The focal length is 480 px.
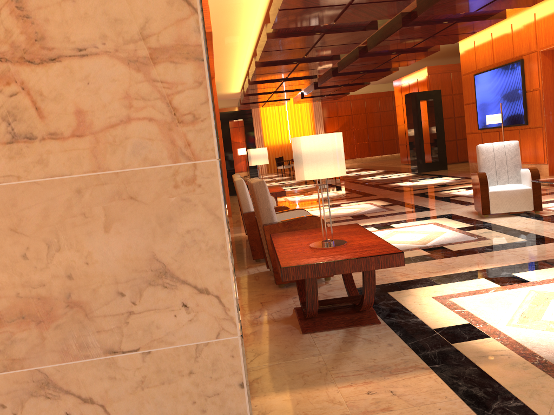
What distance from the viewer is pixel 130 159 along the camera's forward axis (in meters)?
1.53

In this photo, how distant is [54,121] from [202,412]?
41.9 inches

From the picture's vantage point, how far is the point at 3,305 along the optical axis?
1.51 metres

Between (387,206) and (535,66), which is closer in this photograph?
(387,206)

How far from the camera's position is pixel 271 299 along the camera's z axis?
3.90 m

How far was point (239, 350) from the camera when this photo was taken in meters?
1.61

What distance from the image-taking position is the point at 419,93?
582 inches

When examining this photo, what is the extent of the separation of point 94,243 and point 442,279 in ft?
10.2

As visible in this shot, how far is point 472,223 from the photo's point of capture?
609cm

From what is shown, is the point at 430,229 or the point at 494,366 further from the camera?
the point at 430,229

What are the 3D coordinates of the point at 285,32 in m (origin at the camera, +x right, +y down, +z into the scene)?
(0.16, -2.93, 9.01)

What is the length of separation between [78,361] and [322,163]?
1.86 m

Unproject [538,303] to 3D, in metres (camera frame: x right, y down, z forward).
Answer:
(1.73, 0.76, 3.18)

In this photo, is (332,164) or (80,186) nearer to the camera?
(80,186)

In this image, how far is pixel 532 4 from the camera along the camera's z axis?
861 cm

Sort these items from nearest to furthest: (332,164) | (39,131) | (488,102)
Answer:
(39,131) < (332,164) < (488,102)

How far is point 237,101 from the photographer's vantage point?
25624 mm

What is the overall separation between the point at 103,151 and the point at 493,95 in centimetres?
1198

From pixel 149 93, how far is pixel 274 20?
6.74 m

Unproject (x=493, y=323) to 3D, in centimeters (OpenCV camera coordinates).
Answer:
(132, 83, 293)

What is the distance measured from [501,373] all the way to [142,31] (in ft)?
7.29

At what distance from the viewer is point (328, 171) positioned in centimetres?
300

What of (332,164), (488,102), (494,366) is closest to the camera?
(494,366)
